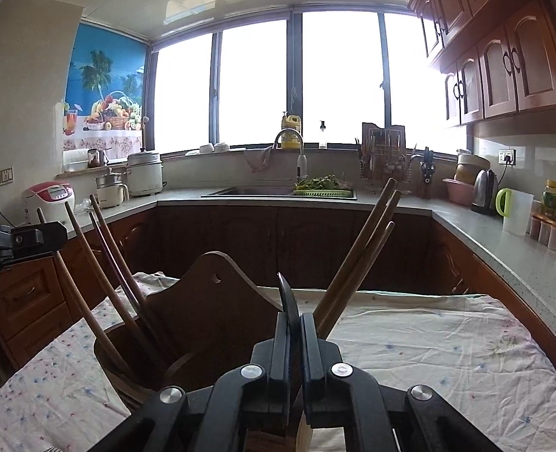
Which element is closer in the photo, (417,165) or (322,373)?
(322,373)

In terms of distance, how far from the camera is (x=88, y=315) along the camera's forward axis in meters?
0.129

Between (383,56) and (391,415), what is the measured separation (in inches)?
82.01

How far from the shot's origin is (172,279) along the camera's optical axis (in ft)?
1.666

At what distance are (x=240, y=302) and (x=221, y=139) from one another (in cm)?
204.7

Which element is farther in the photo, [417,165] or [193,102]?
[193,102]

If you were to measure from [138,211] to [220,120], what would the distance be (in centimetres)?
109.6

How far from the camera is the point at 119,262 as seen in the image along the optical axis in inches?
6.92

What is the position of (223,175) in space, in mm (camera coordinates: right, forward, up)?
(-389, 1837, 365)

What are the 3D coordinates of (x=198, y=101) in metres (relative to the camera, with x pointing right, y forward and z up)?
(-0.673, 1.961, 1.057)

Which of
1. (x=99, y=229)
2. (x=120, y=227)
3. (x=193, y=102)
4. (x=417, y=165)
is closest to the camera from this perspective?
(x=99, y=229)

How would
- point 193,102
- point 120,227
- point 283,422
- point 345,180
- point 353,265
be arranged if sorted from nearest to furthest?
point 283,422 < point 353,265 < point 120,227 < point 345,180 < point 193,102

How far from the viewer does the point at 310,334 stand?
3.67 inches

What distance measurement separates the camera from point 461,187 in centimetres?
117.3

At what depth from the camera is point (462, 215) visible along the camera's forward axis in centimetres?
92.8

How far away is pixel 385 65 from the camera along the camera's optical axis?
1.520 meters

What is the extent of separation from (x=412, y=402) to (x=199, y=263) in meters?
0.144

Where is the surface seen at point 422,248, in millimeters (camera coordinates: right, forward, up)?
(649, 1051, -89)

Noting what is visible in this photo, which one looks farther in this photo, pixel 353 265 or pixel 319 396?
pixel 353 265

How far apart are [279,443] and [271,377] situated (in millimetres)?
64

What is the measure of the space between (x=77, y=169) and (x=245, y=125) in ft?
4.184

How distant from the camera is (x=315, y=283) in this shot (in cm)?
126.1

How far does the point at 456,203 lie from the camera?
1.257 m
